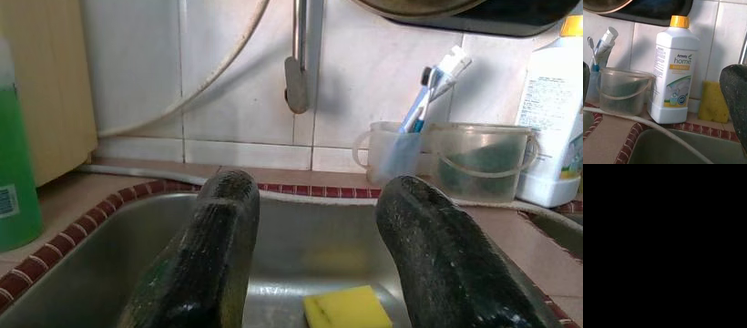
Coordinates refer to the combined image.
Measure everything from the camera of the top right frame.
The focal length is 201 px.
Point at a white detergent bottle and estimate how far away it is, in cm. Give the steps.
Position in the image: (672, 71)
Edge pixels: (668, 123), (681, 16)
Size in the image = sqrt((681 - 668)**2 + (123 - 16)**2) = 108 px
Real size ~ 22.5 cm
Depth = focal length * real size / size in the image = 201 * 22.5 / 108 = 41.9 cm
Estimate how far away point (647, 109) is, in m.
0.451
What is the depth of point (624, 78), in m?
0.409
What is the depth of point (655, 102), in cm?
43.0
